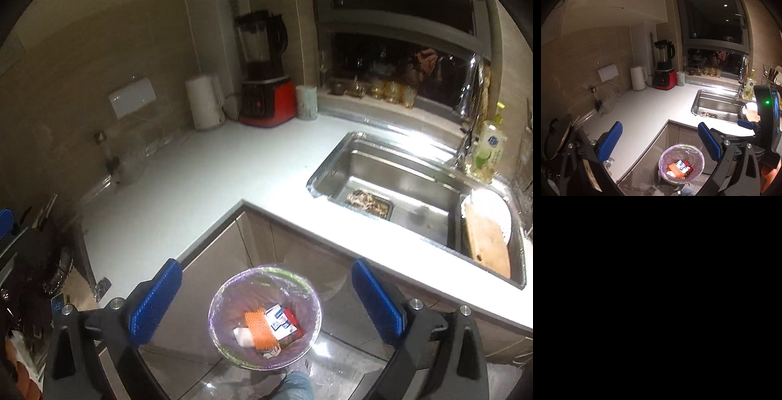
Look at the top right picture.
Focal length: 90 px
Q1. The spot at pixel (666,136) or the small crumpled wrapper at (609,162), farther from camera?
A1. spot at pixel (666,136)

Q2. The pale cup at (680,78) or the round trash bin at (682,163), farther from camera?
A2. pale cup

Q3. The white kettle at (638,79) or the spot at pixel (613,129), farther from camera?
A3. white kettle at (638,79)

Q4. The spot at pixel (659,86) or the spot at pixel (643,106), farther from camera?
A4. spot at pixel (659,86)

